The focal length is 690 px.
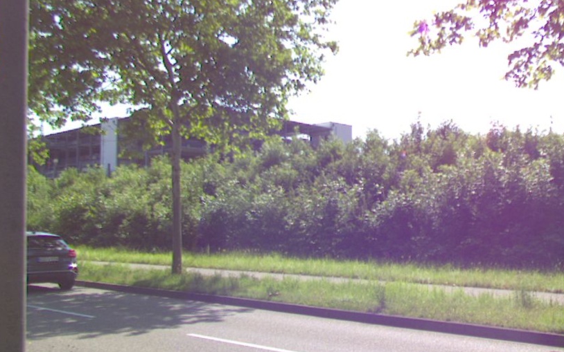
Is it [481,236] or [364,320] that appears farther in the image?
[481,236]

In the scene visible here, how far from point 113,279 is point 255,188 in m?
21.7

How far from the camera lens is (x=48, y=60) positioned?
63.8 ft

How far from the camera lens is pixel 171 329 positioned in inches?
451

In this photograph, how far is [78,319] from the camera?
42.0 feet

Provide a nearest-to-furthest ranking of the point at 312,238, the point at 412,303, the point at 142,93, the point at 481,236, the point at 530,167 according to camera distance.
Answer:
1. the point at 412,303
2. the point at 142,93
3. the point at 481,236
4. the point at 530,167
5. the point at 312,238

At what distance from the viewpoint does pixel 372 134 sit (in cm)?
3799

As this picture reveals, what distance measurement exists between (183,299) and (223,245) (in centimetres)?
1991

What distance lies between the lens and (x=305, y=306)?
525 inches

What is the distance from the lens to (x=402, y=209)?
27288 mm

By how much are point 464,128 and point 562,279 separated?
1620 cm

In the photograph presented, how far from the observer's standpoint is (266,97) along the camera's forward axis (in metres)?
21.7

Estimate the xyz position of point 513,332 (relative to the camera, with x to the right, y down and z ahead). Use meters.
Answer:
(3.36, 2.23, 9.63)

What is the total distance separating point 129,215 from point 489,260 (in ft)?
89.4

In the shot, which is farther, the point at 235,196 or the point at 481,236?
the point at 235,196

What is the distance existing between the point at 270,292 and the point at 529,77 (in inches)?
263

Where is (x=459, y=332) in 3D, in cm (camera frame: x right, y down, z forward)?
(272, 234, 1028)

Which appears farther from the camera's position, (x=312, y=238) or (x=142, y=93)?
(x=312, y=238)

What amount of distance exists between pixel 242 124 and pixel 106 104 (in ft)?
21.4

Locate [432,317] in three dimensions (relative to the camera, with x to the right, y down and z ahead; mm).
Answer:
(2468, 2274, 11081)

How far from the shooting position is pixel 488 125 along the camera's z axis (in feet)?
96.9

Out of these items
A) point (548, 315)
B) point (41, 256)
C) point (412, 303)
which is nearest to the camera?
point (548, 315)

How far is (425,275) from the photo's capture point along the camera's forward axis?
1989 centimetres
